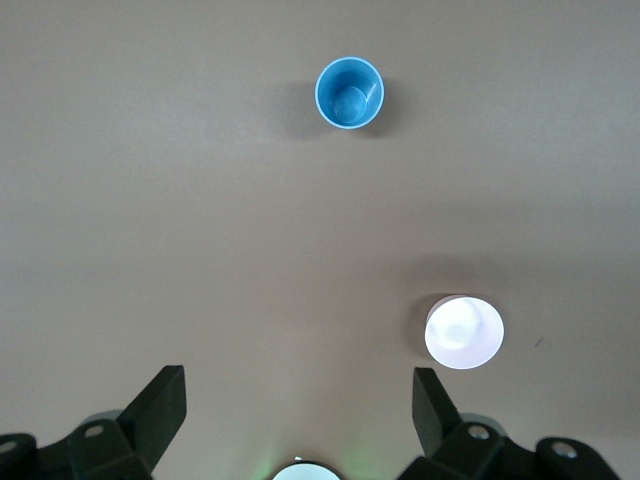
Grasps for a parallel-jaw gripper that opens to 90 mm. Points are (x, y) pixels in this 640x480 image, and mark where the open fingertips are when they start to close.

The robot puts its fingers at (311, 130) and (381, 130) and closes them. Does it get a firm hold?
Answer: No

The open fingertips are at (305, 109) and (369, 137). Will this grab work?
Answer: No

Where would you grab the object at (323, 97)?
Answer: [[312, 94], [385, 99]]

